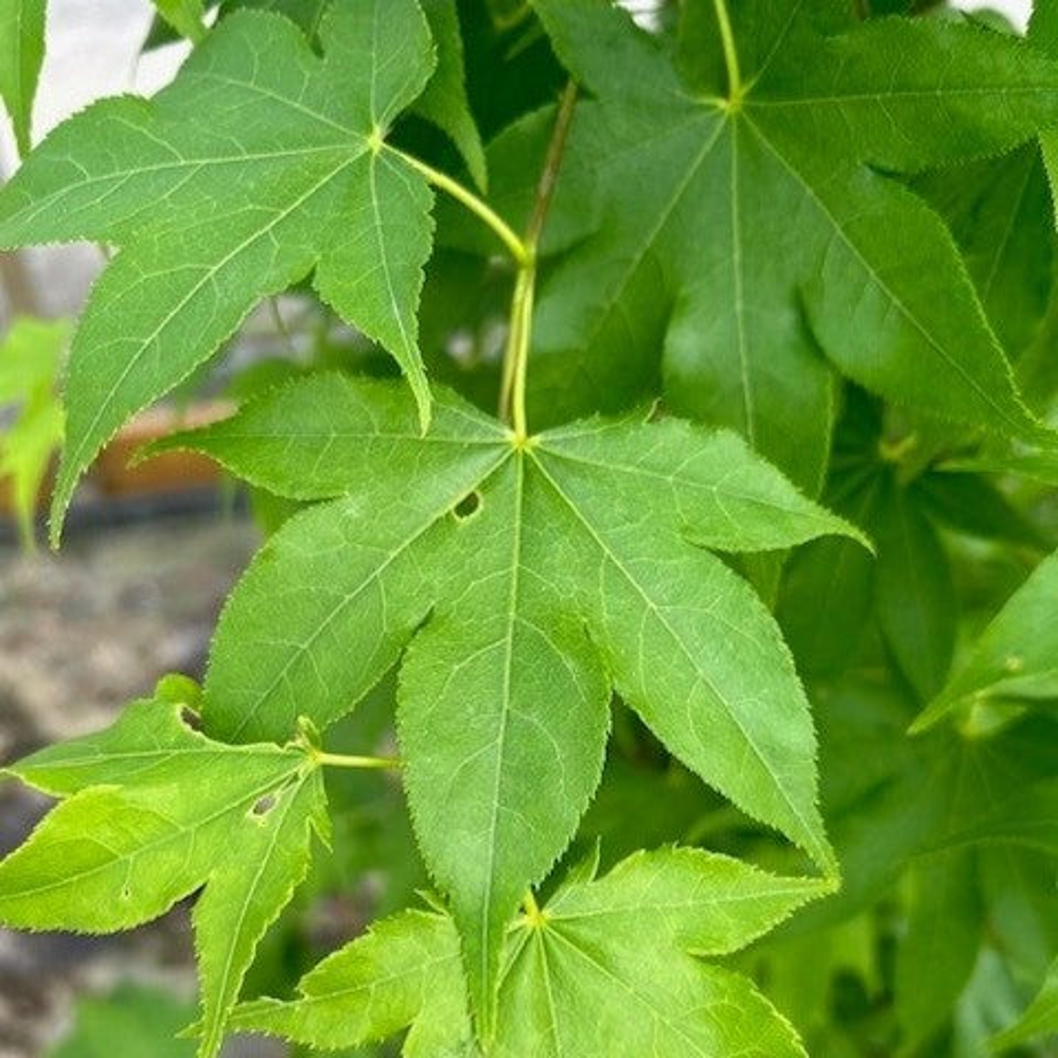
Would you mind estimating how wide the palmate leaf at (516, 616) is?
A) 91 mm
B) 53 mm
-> A
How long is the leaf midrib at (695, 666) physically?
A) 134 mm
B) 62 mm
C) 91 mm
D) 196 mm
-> B
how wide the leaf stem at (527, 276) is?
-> 2 mm.
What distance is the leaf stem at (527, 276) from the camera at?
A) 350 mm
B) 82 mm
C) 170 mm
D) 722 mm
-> A
